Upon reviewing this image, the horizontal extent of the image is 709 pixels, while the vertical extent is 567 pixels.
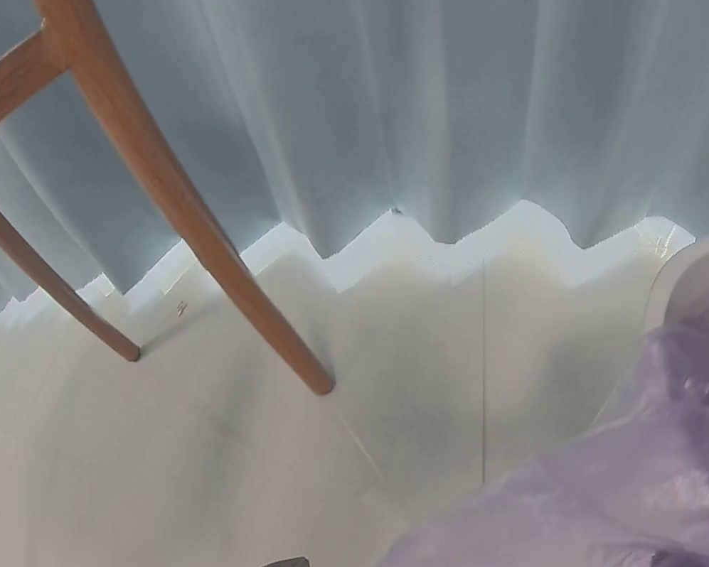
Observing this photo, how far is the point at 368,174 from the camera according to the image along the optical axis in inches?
20.00

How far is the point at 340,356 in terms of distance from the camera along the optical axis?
0.45 meters

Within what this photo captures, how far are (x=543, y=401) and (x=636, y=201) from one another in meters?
0.31

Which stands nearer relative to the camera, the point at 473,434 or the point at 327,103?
the point at 473,434

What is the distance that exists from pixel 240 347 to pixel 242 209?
8.08 inches

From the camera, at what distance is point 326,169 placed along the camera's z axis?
1.523 feet

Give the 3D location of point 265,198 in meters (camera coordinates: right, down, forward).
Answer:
(-0.137, -0.130, 0.590)

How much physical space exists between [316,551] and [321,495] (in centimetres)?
5.7

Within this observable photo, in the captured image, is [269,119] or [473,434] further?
[269,119]

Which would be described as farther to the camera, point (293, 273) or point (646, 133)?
point (293, 273)

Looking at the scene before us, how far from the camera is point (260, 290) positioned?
31.7 cm

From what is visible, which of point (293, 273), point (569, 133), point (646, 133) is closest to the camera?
point (646, 133)

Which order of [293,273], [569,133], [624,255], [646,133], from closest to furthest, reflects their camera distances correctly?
[646,133] < [569,133] < [624,255] < [293,273]

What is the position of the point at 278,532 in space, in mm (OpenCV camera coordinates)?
(-93, 244, 329)

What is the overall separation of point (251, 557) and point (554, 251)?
1.769 feet

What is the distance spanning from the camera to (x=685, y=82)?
0.29m

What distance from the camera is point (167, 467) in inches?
16.55

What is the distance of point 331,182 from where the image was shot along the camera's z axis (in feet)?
1.56

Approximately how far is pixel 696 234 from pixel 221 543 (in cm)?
73.9

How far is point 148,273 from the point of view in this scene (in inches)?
26.61

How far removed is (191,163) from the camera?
1.631 ft

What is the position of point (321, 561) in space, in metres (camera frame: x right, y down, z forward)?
(-0.048, 0.259, 0.296)

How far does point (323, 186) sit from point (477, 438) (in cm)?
34.6
